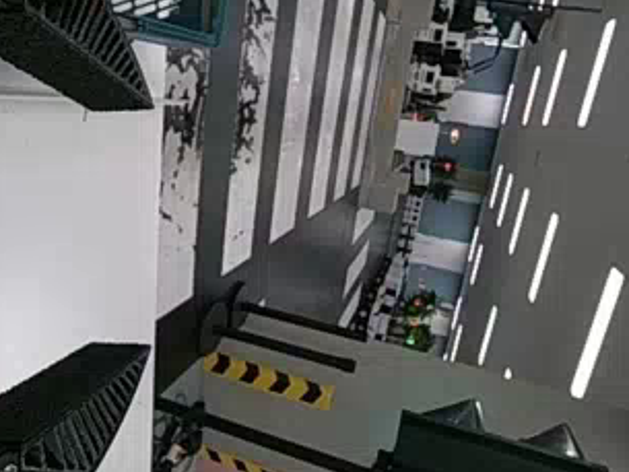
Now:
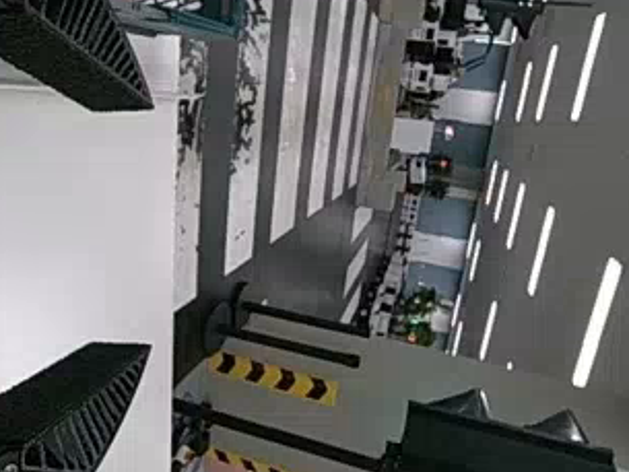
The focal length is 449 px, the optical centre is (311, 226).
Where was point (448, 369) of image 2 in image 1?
[444, 377]
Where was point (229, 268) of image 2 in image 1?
[227, 268]
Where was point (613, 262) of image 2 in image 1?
[615, 273]
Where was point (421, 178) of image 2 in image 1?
[425, 180]
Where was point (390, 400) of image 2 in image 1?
[384, 407]
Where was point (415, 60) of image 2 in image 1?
[422, 61]
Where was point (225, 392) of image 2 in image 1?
[219, 393]
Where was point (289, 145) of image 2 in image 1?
[292, 145]
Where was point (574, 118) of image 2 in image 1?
[581, 124]
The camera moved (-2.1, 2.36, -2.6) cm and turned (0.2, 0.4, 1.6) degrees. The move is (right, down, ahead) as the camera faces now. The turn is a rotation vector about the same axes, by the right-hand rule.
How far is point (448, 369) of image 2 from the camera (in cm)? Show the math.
Match in image 1: (444, 377)
Lens distortion: small
With the camera's turn undone = (444, 377) rotated by (-0.2, -0.4, -1.6) degrees = (445, 375)
Disparity in y = 375 - 369 = 6 px, too small to triangulate
Depth ~ 285.9 cm
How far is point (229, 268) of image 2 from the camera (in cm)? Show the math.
Match in image 1: (227, 268)
Lens distortion: small
With the camera's turn undone = (227, 268) rotated by (-0.2, -0.4, -1.6) degrees = (225, 272)
Disparity in x = 225 - 229 = -4 px, too small to triangulate
Depth ~ 277.0 cm
